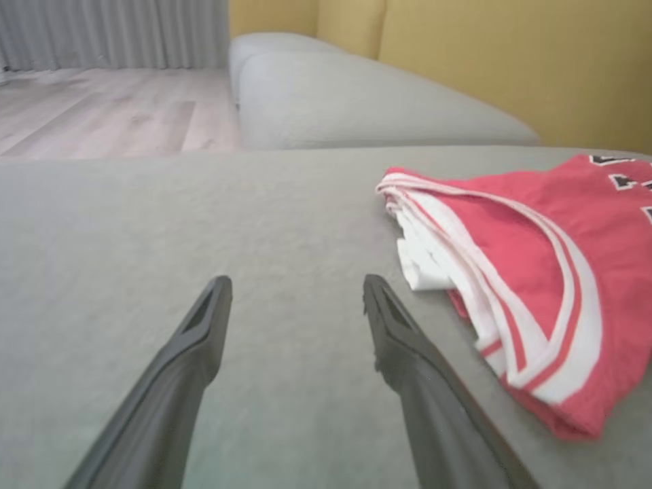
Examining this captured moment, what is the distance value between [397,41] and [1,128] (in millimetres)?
1868

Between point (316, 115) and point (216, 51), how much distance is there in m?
3.086

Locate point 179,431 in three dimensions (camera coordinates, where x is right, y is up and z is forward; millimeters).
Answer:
(-30, -38, 63)

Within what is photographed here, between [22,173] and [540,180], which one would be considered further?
[22,173]

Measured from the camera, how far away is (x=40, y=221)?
0.724 feet

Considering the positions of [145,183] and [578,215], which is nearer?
[578,215]

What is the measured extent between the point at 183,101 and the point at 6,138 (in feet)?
3.165

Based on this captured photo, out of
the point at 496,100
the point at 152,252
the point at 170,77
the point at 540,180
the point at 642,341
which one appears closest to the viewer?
the point at 642,341

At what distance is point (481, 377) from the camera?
15.4cm

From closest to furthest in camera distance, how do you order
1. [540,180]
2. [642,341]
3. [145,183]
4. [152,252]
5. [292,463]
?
[292,463], [642,341], [152,252], [540,180], [145,183]

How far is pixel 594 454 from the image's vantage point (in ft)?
0.444

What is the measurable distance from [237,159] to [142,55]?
11.310 ft

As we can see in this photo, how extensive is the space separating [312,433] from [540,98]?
0.863m

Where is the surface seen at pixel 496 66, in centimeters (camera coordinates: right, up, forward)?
(41.9, 43.8, 86.5)

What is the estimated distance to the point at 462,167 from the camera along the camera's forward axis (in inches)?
13.84

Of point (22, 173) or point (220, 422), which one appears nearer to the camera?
point (220, 422)

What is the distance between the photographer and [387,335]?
0.085 meters

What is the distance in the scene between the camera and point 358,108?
64.6cm

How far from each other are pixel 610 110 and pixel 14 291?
872 mm

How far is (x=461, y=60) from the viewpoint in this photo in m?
0.991

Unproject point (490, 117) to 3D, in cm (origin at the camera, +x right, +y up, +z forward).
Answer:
(32.9, 25.4, 70.5)

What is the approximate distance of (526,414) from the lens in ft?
0.473

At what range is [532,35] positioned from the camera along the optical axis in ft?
2.496
